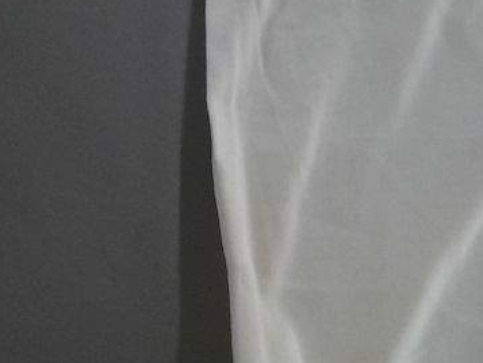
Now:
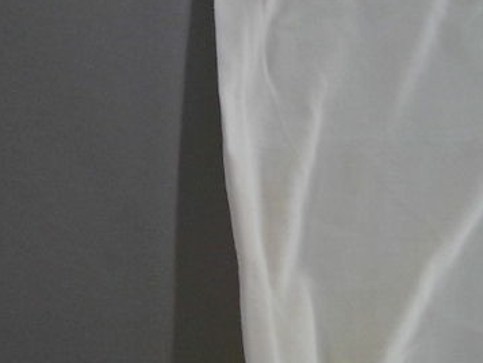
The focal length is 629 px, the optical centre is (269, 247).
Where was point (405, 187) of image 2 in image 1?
[411, 186]
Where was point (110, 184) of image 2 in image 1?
[109, 191]
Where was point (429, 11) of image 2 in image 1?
[431, 6]
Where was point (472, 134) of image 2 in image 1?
[479, 131]
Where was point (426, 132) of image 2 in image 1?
[431, 129]
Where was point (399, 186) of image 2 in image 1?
[405, 185]
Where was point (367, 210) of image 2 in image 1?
[372, 211]
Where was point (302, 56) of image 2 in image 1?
[302, 55]
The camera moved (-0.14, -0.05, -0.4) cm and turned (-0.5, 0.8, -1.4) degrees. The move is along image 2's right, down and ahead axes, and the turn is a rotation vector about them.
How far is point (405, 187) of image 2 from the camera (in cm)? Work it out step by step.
Match in image 1: (411, 186)
Lens distortion: small
Without the rotation = (411, 186) rotated by (0.5, -0.8, 1.4) degrees = (403, 184)
Parallax in y = 184 - 187 = -3 px, too small to triangulate
Depth ≈ 20.6 cm
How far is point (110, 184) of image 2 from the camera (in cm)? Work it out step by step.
Match in image 1: (109, 191)
Lens distortion: small
Without the rotation = (109, 191) rotated by (0.5, -0.8, 1.4) degrees = (101, 181)
Parallax in x = 101 - 110 = -9 px, too small to triangulate
Depth ≈ 18.1 cm
